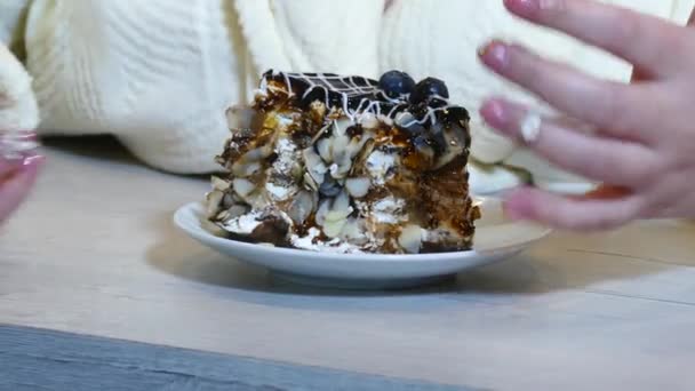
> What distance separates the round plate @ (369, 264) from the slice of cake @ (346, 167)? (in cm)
5.8 cm
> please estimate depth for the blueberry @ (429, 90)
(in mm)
680 mm
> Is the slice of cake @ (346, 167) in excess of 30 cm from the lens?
yes
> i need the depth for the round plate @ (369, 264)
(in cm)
62.2 cm
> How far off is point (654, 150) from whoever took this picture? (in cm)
60.6 cm
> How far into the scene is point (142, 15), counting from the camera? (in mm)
882 mm
